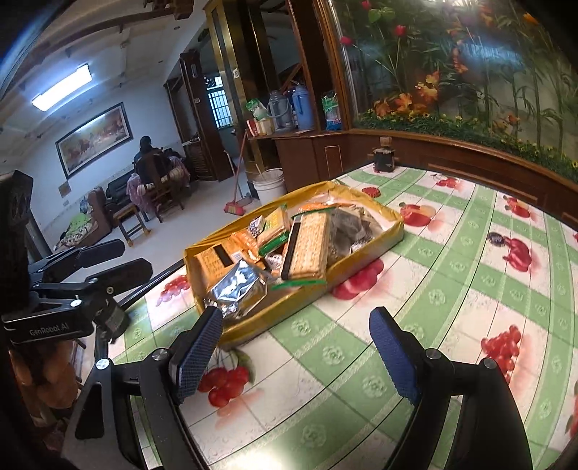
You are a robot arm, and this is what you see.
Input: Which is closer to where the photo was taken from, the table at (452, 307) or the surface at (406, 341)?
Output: the surface at (406, 341)
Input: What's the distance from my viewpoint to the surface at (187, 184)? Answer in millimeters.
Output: 3172 millimeters
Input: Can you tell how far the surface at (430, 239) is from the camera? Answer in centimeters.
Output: 29.2 centimeters
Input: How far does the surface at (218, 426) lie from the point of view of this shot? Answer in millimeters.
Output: 147 millimeters
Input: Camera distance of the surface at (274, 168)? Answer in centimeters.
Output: 211.2 centimeters
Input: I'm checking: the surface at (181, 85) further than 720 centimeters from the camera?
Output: no
